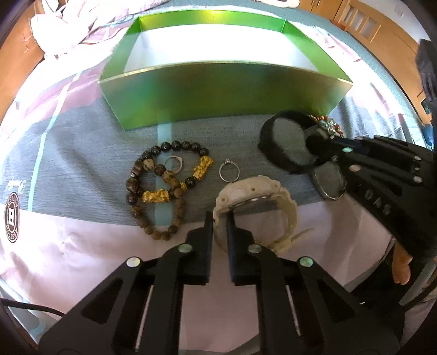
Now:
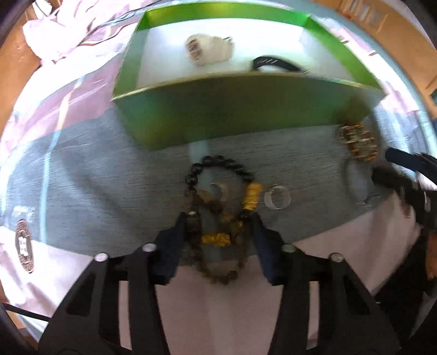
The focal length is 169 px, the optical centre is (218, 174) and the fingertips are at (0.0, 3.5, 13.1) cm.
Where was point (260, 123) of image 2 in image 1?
[225, 107]
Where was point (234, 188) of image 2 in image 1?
[189, 161]
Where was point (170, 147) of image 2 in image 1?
[144, 127]
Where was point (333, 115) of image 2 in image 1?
[296, 103]
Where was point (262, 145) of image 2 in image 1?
[223, 127]
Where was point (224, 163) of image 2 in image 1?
[184, 141]
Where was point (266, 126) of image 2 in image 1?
[231, 111]
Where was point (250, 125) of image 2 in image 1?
[216, 110]
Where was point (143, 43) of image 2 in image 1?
[133, 44]
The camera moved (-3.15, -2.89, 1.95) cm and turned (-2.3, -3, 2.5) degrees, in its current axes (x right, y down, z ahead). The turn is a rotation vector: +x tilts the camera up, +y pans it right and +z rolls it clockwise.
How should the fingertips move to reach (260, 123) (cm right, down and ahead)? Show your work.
In image 1: (225, 107)
Lens distortion: too large to triangulate
Depth by eye ≈ 13.9 cm
Right of the camera ≈ 3.7 cm
Down from the camera ≈ -4.5 cm
From the fingertips = (right, down, depth) − fingertips = (3.7, -4.5, 13.9) − (0.0, 3.5, 13.1) = (3.7, -8.0, 0.8) cm
Would closing now pinch that exact spot? no
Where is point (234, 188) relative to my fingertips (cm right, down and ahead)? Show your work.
In image 1: (189, 161)
Lens distortion: small
Corrected for the turn = (189, 161) rotated by (2.3, 3, -2.5) degrees = (197, 155)
Shift in x = 197 − 234 = -37 px
Pixels from centre = 197 − 218 = -21 px
Depth = (focal length × move right − pixels from centre × move ahead) ÷ shift = (169 × (-3.15) − (-21) × 1.95) ÷ (-37) = (-532.35 − (-40.95)) ÷ (-37) = -491.4 ÷ (-37) = 13.3 cm
Right of the camera = (x − centre x) × depth ÷ focal length = (234 − 218) × 13.3 ÷ 169 = 1.3 cm
Down from the camera = (y − centre y) × depth ÷ focal length = (188 − 174) × 13.3 ÷ 169 = 1.1 cm
From the fingertips = (right, down, depth) − fingertips = (1.3, 1.1, 13.3) − (0.0, 3.5, 13.1) = (1.3, -2.4, 0.2) cm
Would closing now pinch that exact spot? no
